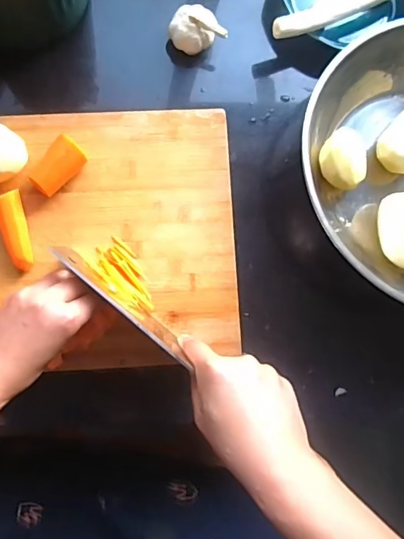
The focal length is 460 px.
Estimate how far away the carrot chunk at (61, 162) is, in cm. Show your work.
Opposite edges: (78, 144), (38, 190)
Real span ≈ 6.3 cm
Span in pixels = sqrt((78 - 38)^2 + (190 - 144)^2) = 61 px
Depth = focal length * real span / span in pixels = 460 * 6.3 / 61 = 47.5 cm
